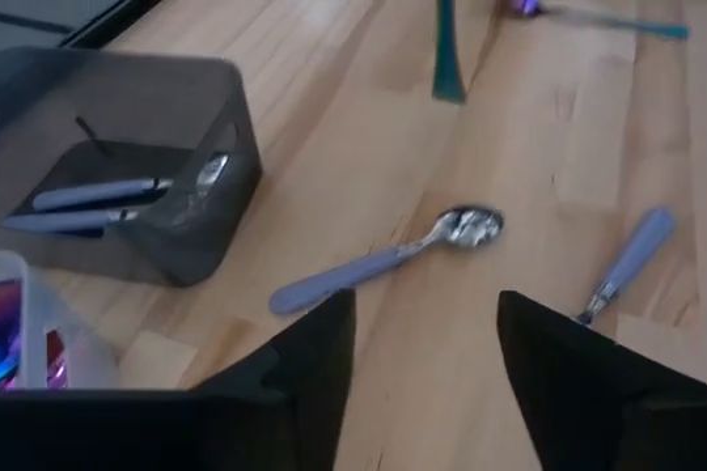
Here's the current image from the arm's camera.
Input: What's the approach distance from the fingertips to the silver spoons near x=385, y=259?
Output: 16.0 cm.
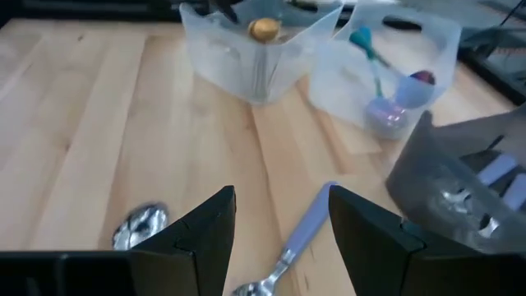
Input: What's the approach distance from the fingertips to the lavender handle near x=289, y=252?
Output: 6.5 cm.
